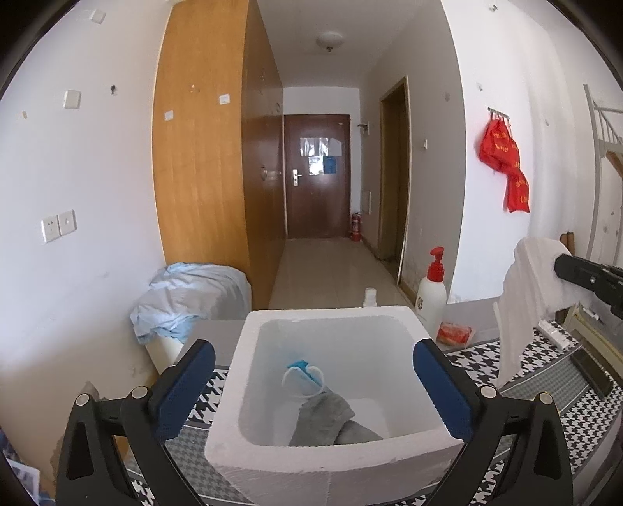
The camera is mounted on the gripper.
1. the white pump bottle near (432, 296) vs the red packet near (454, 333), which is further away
the red packet
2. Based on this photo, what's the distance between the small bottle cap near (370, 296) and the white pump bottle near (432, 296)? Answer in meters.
around 0.100 meters
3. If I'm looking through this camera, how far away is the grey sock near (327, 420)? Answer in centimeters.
around 21.6 centimeters
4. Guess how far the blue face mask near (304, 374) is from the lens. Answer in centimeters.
around 23.7 centimeters
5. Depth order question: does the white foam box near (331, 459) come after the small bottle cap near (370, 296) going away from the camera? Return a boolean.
false
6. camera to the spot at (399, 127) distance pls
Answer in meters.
around 2.226 meters
